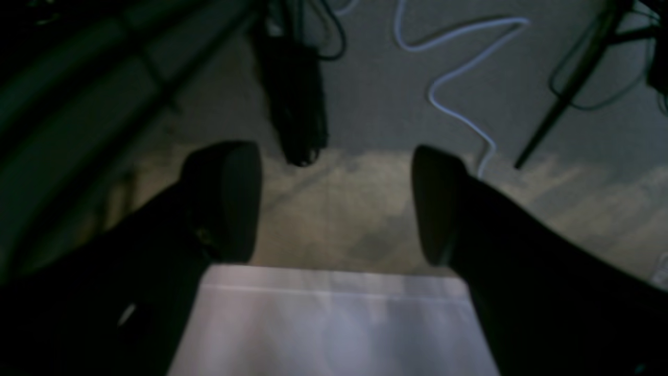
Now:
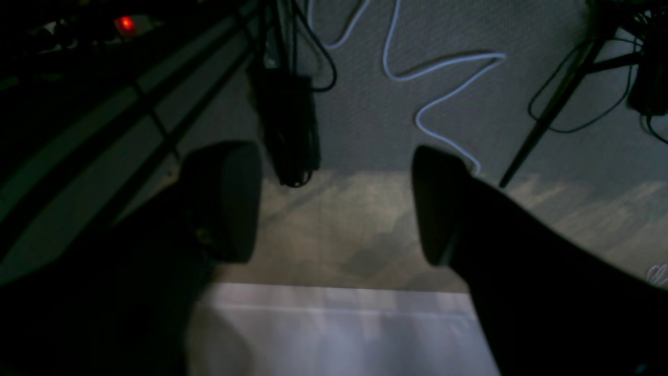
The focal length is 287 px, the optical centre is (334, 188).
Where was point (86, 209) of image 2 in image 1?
[65, 151]
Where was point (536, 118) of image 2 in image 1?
[558, 93]
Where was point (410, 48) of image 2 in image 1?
[425, 14]
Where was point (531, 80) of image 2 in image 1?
[553, 50]
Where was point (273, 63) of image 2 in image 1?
[278, 31]
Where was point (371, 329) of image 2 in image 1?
[378, 312]
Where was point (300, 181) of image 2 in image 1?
[307, 161]
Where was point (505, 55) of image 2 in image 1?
[528, 20]
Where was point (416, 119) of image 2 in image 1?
[429, 95]
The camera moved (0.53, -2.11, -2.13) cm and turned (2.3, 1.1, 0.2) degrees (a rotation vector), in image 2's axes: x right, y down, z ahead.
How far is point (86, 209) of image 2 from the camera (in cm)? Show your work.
Match in image 1: (65, 151)
Lens distortion: small
Without the rotation = (65, 151) rotated by (-2.3, -1.1, -0.2) degrees = (56, 163)
Shift in y = 163 - 209 = -46 px
Pixels from centre = 163 - 188 = -25 px
Depth = (focal length · move down - pixels from centre · move ahead) / shift = (287 · (-2.11) - (-25) · (-2.13)) / (-46) = (-605.57 - 53.25) / (-46) = -658.82 / (-46) = 14.3 cm
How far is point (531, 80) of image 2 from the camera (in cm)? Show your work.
Match in image 1: (553, 50)
Lens distortion: small
Without the rotation = (553, 50) rotated by (-2.3, -1.1, -0.2) degrees = (540, 65)
Shift in y = 65 - 80 = -15 px
Pixels from centre = 65 - 188 = -123 px
Depth = (focal length · move down - pixels from centre · move ahead) / shift = (287 · (-2.11) - (-123) · (-2.13)) / (-15) = (-605.57 - 261.99) / (-15) = -867.56 / (-15) = 57.8 cm
